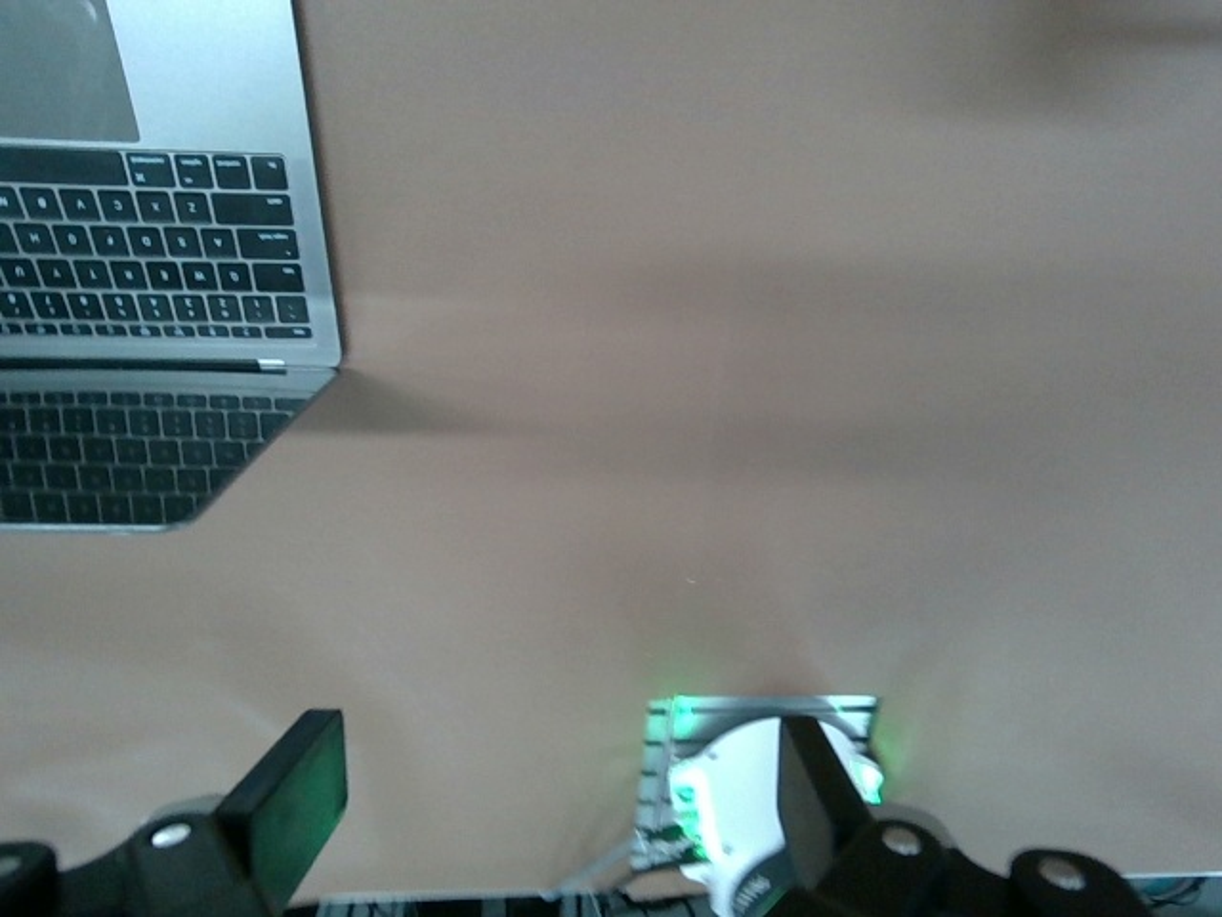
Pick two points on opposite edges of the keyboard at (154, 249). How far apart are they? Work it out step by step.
True size: about 10.3 cm
Endpoints: (153, 336), (157, 153)
Size in pixels = sqrt((157 - 153)^2 + (336 - 153)^2) = 183 px
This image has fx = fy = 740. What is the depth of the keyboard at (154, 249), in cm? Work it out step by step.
Distance from the camera = focal length * true size / size in pixels = 740 * 10.3 / 183 = 41.7 cm
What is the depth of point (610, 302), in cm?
44.4
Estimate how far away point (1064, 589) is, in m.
0.582
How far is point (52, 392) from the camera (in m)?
0.402
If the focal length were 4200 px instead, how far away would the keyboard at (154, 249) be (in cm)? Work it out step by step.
Distance from the camera = focal length * true size / size in pixels = 4200 * 10.3 / 183 = 236.4 cm
